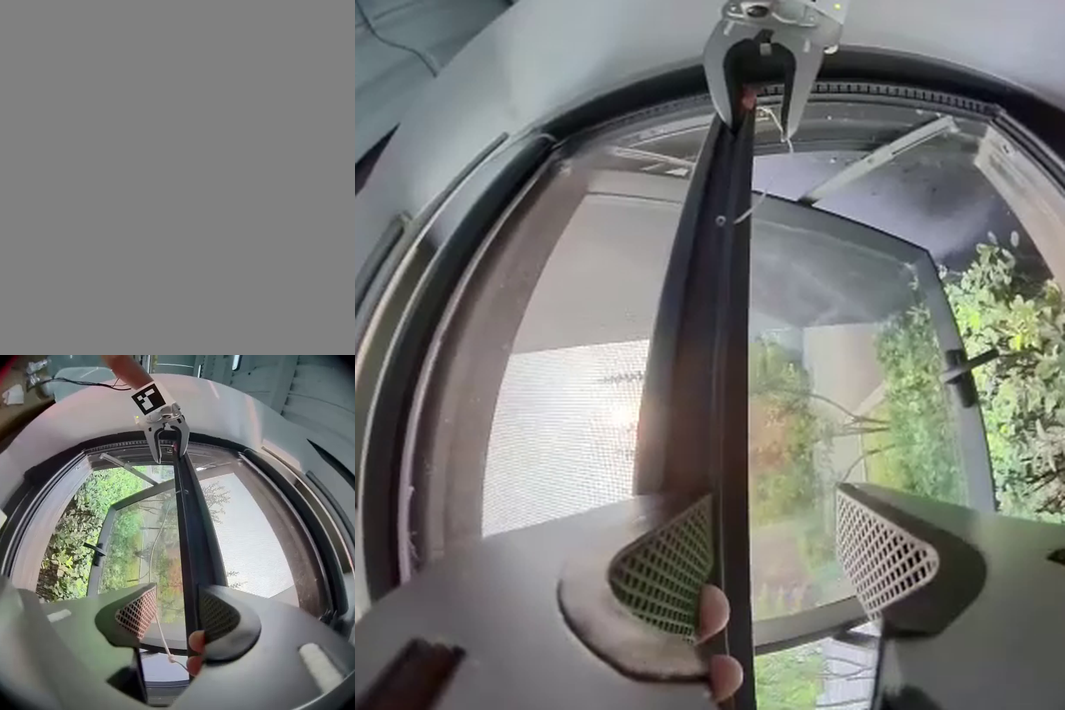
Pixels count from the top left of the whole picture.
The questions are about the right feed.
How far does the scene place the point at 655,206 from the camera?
469 millimetres

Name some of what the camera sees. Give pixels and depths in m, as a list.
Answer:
- insect screen [706,346]: 0.126 m

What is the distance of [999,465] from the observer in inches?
12.80

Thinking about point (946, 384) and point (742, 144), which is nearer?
point (742, 144)

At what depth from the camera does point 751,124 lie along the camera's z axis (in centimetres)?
19.6

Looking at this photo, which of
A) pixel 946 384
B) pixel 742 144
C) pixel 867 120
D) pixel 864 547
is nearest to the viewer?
pixel 864 547

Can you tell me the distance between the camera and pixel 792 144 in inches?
14.45

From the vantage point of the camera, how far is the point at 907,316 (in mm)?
442

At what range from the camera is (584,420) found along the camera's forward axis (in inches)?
12.13

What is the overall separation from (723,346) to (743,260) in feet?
0.165

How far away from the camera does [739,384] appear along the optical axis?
0.396ft

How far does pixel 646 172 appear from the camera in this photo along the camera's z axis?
16.60 inches

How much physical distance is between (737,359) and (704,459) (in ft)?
0.157

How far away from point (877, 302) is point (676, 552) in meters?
0.525

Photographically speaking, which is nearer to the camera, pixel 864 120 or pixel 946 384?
pixel 864 120

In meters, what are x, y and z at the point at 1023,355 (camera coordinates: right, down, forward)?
(0.606, 0.002, 0.285)

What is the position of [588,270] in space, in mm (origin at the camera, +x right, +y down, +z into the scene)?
(-184, -122, 385)

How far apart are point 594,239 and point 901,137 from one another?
0.541 metres
